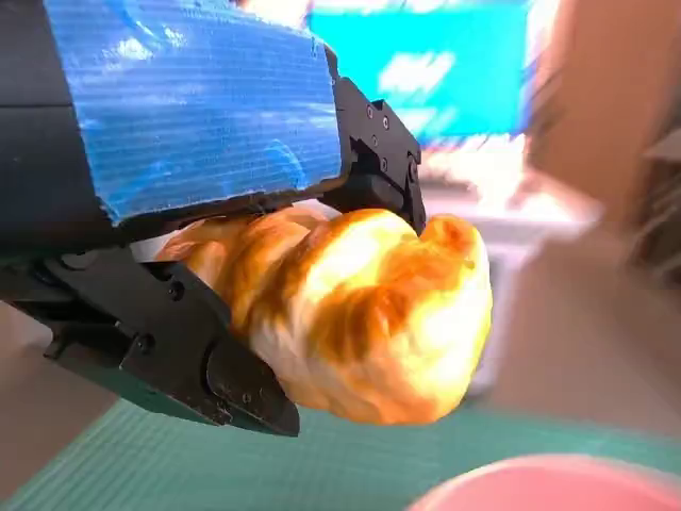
Operator: which is nearer, the point at <655, 87> or the point at <619, 329>
A: the point at <655, 87>
B: the point at <619, 329>
Robot: B: the point at <619, 329>
Operator: I want to know how far the point at <580, 347> is from the camera.
A: 0.86 meters
B: 1.82 meters
Robot: B: 1.82 meters
Operator: Tell me the distance between the point at <655, 87> and the point at <603, 330>.
A: 1.88 meters
B: 1.33 meters
Robot: A: 1.88 meters
